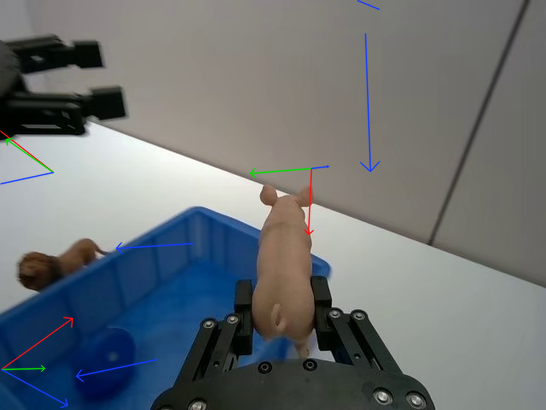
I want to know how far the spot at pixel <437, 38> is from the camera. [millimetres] Approximately 390 mm.
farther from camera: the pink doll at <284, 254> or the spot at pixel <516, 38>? The spot at pixel <516, 38>.
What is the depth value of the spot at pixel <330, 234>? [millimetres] Approximately 491 mm.
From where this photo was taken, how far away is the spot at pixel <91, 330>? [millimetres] Approximately 310 mm.
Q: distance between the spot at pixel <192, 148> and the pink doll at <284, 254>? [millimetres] Approximately 551 mm.
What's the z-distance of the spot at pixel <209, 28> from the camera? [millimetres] Approximately 542 mm.
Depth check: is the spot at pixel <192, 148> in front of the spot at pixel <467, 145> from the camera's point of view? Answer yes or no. No.
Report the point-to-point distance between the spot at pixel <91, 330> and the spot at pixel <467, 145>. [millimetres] Approximately 469 mm.
